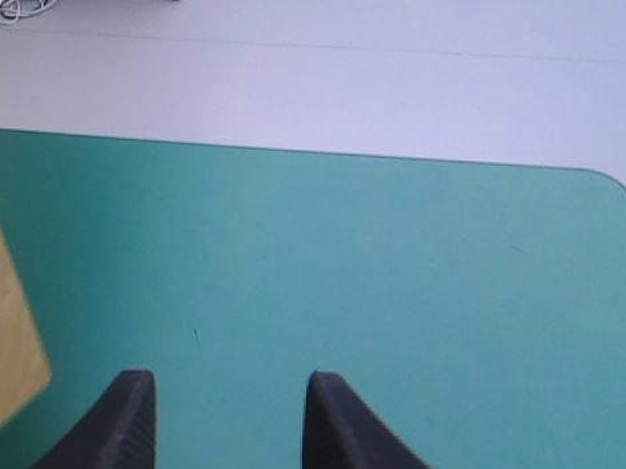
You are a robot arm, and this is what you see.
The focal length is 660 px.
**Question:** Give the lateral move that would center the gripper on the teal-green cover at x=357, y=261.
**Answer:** 10.2 centimeters to the right

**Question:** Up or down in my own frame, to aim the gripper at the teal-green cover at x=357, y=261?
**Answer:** down

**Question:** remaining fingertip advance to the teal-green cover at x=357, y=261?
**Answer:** 36.7 centimeters

